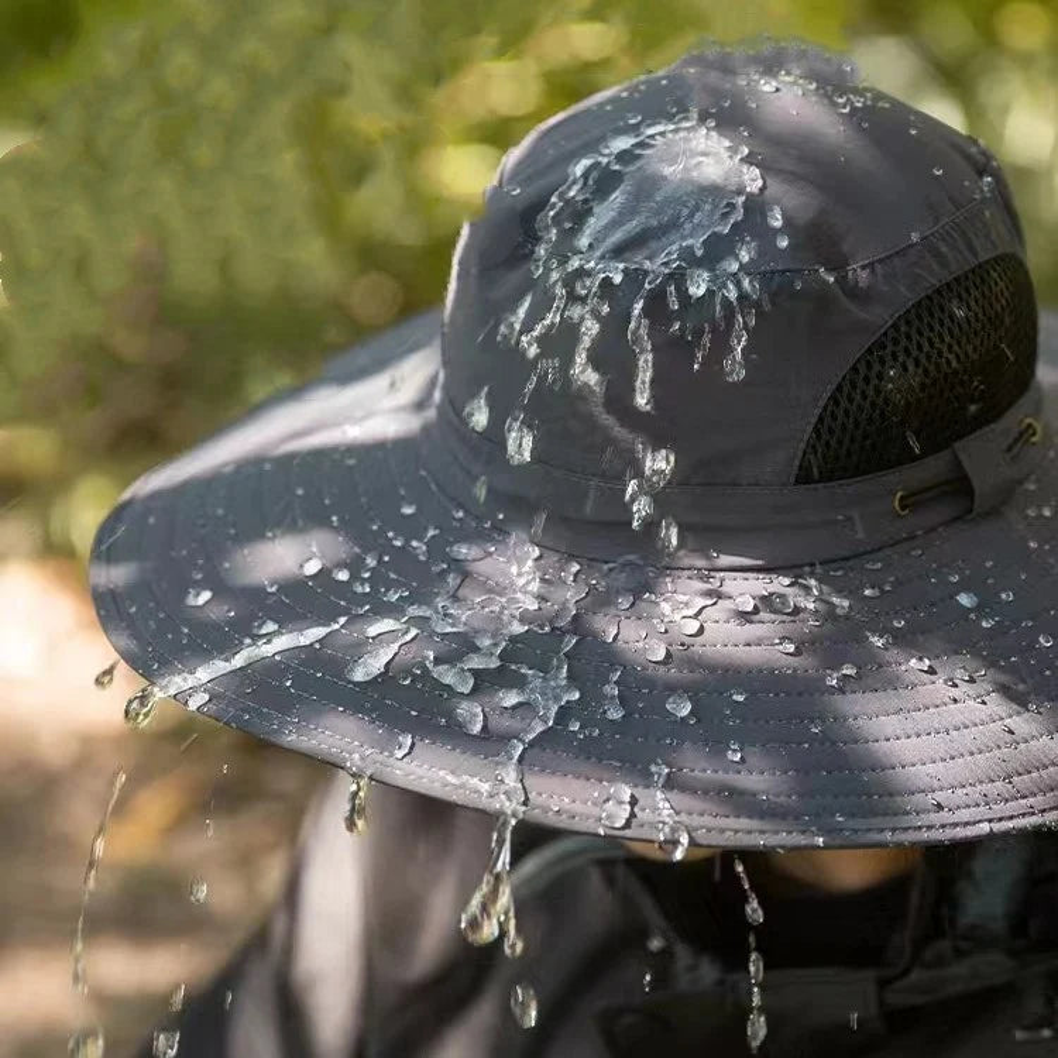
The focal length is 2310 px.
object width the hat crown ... 0.184 m
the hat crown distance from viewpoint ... 0.707 m
